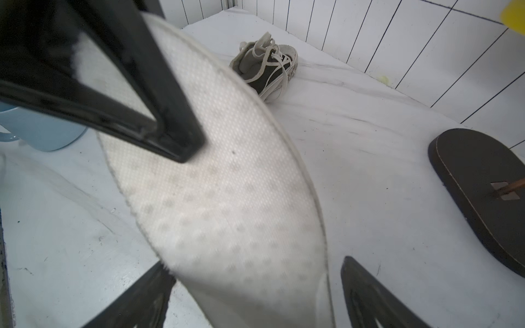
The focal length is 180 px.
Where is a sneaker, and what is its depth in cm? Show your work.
Pixel: (265, 62)
Opposite edges: (240, 50), (288, 80)
Span in the image = √((288 - 240)² + (80 - 50)²) = 57 px
True span ≈ 10.9 cm
Distance = focal length · true span / span in the image = 180 · 10.9 / 57 = 34.4 cm
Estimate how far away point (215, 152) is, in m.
0.07
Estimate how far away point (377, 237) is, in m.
0.26
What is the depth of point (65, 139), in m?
0.34
